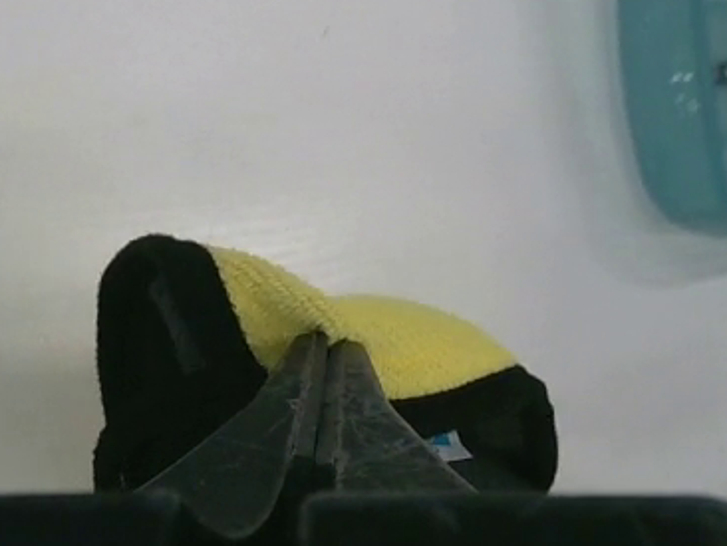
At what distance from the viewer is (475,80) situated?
0.42 meters

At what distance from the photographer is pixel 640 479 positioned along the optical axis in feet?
1.52

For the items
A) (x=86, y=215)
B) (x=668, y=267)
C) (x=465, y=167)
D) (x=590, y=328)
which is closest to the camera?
(x=86, y=215)

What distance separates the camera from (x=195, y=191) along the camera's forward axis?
0.33 m

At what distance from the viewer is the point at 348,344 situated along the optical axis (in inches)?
5.38

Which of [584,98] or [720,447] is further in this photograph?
[720,447]

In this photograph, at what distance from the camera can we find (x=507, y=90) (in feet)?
1.41

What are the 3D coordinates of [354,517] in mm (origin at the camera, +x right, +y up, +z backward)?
(0, -11, -34)

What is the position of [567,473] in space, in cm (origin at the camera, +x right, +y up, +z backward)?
(11.3, -11.1, -43.1)

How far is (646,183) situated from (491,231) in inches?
4.93

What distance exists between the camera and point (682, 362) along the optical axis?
0.49 m

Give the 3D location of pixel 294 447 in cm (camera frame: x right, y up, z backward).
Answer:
(-0.8, -2.0, -9.0)

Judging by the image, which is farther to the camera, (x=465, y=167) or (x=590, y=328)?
(x=590, y=328)

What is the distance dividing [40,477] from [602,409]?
0.30 m

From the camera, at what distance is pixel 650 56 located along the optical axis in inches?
17.17

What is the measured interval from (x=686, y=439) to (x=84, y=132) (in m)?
0.40

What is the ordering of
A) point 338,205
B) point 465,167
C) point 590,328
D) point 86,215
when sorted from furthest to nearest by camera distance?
point 590,328
point 465,167
point 338,205
point 86,215

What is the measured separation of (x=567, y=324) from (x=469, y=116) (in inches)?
5.12

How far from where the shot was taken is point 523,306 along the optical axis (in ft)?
1.39

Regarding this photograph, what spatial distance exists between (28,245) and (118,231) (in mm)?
34

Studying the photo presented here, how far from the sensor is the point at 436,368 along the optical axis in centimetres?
16.0

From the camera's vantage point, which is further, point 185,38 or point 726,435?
point 726,435
